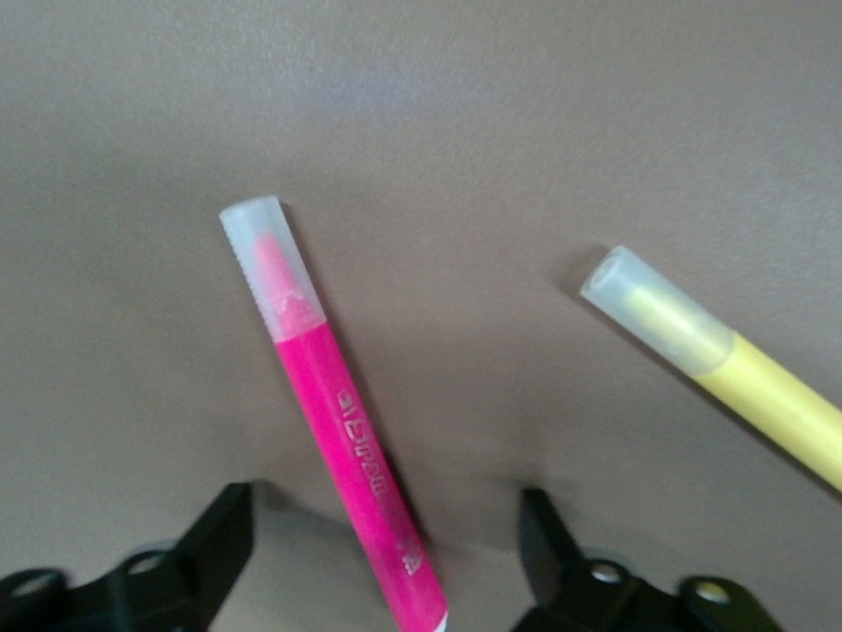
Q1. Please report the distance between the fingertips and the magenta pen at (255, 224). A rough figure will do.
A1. ~10 centimeters

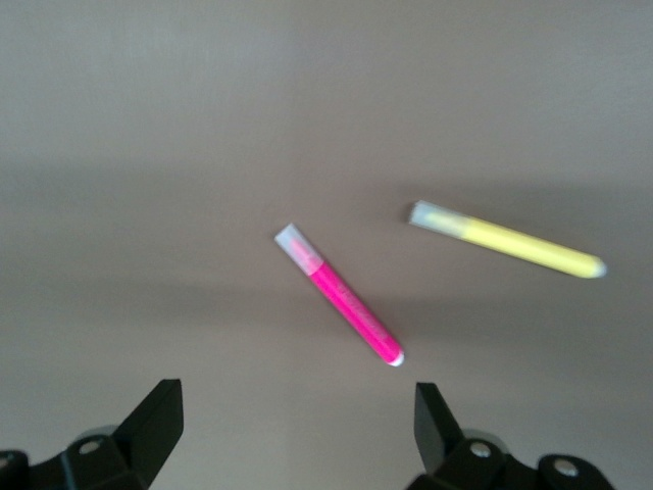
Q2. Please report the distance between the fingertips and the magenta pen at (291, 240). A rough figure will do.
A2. ~13 centimeters

